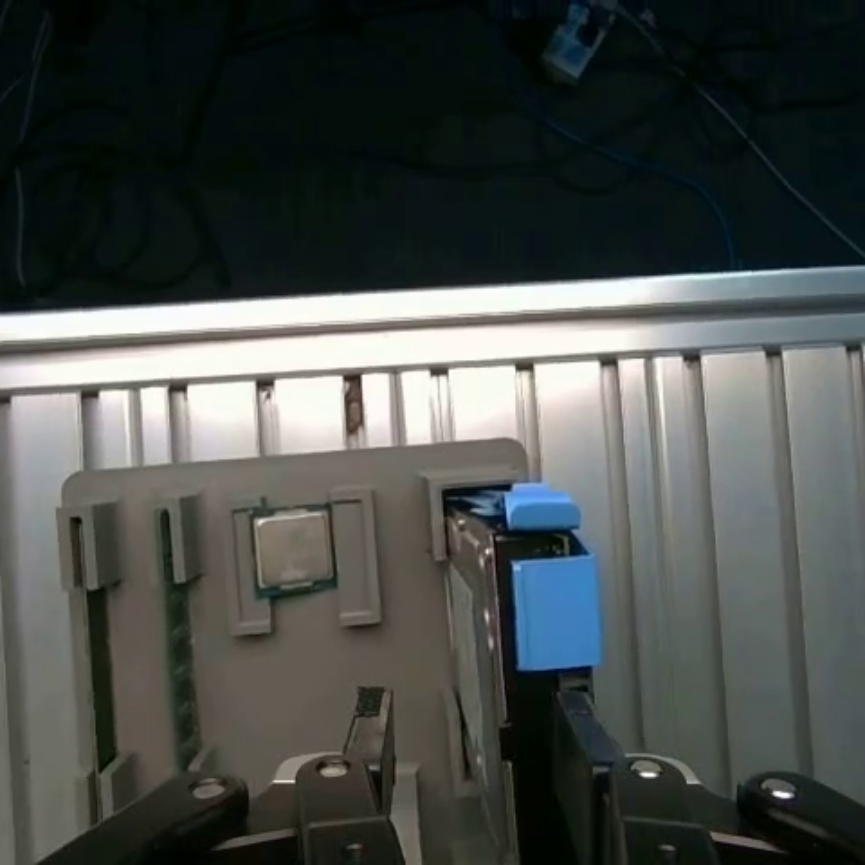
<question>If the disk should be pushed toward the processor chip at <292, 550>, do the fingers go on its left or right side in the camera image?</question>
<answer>Right.</answer>
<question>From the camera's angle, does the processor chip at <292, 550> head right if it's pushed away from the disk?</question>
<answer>No.</answer>
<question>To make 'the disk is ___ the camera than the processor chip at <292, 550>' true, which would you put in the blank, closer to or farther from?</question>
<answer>Closer to.</answer>
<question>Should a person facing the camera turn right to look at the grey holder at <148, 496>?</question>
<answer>Yes.</answer>
